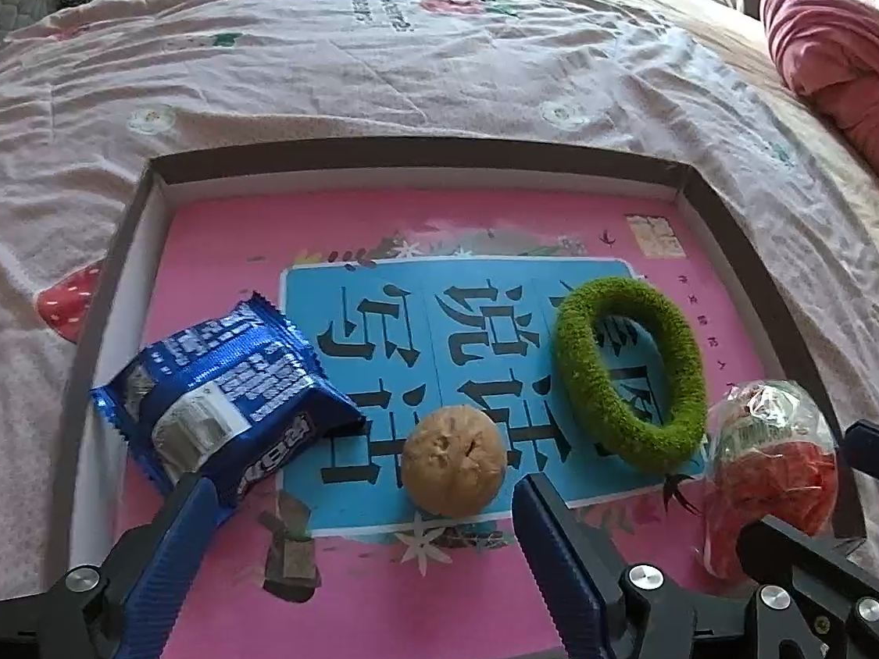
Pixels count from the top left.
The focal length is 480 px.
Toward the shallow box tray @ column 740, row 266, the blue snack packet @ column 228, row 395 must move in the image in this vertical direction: up.
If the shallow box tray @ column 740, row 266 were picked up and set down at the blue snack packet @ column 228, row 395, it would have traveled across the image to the left.
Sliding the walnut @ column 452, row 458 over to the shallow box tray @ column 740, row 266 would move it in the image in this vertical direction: up.
